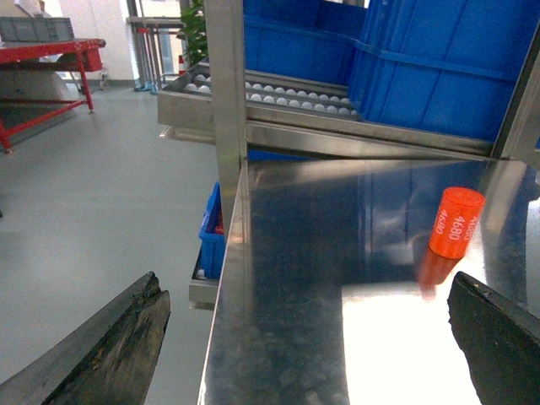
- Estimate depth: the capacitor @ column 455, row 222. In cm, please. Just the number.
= 41.8
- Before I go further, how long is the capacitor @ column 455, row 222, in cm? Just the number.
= 9.5
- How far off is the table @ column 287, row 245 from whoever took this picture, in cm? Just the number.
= 47.4
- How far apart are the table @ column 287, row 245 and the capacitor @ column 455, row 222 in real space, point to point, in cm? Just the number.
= 21.7
